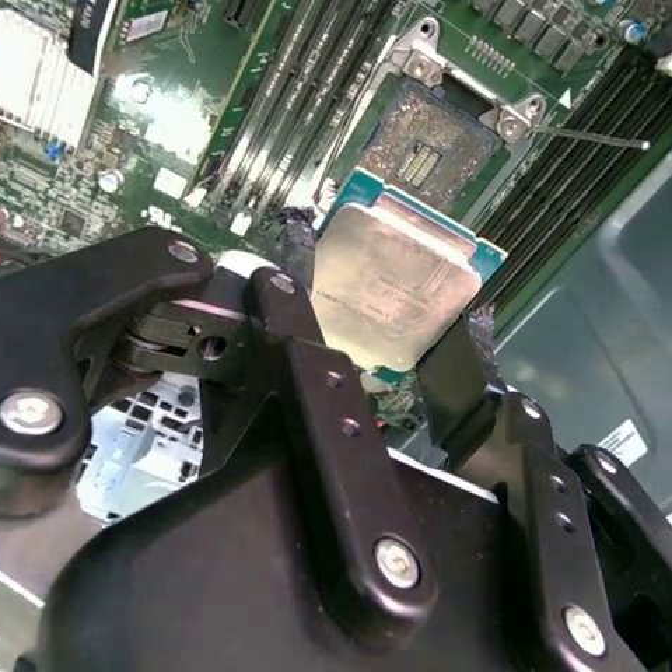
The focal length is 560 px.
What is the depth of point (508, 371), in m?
0.281
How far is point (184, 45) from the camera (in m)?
0.228
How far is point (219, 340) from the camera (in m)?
0.106
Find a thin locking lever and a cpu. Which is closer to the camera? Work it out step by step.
Thin locking lever: pixel (598, 139), depth ≈ 23.3 cm
Cpu: pixel (401, 280), depth ≈ 14.2 cm
Compare the depths: 14.2 < 23.3
Answer: cpu
